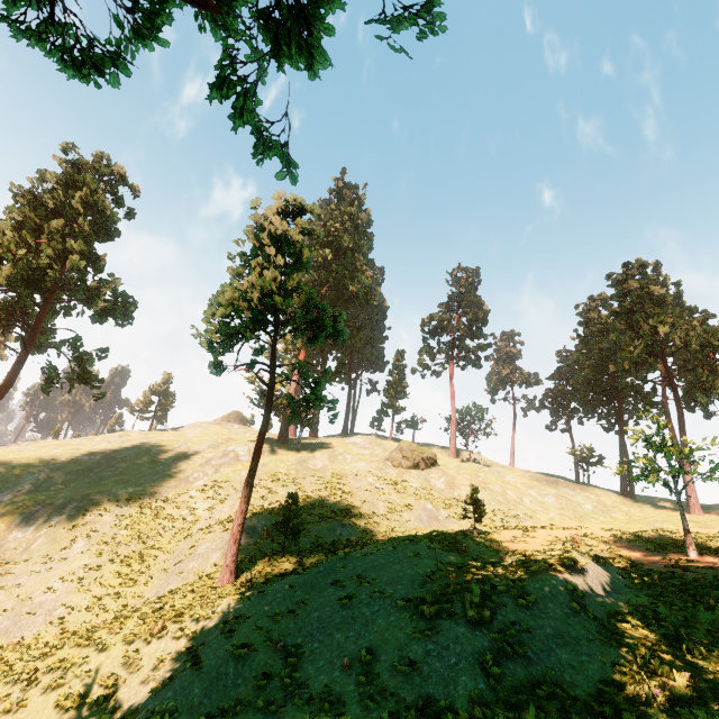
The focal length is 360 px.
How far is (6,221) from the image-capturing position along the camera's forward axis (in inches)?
1176

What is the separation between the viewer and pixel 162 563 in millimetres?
24141

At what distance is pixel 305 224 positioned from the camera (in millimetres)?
24531

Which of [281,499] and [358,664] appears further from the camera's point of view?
[281,499]

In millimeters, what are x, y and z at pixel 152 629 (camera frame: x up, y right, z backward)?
(-10974, -8419, -14602)

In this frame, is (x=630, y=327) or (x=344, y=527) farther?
(x=630, y=327)

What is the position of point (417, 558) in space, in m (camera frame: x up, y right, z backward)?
(-8.07, 2.34, -14.55)

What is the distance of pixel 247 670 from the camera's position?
11586 mm

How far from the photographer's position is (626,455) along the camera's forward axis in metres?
50.6

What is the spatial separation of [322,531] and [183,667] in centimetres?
1405

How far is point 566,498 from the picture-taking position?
4047 cm

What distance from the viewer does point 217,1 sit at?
5113 mm

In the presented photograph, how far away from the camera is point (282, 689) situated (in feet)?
35.0

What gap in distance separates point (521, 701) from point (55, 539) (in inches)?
1310

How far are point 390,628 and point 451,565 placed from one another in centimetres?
415

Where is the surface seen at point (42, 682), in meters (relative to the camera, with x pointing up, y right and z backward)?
(-11.89, -11.68, -13.23)

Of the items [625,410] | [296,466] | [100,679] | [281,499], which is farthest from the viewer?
[625,410]

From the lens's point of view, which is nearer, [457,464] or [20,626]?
[20,626]

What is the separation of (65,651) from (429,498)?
88.5 ft

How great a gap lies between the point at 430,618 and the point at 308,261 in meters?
20.9

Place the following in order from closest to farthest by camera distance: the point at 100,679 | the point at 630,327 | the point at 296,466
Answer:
1. the point at 100,679
2. the point at 296,466
3. the point at 630,327

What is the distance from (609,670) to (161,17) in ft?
52.4

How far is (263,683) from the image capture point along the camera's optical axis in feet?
36.1
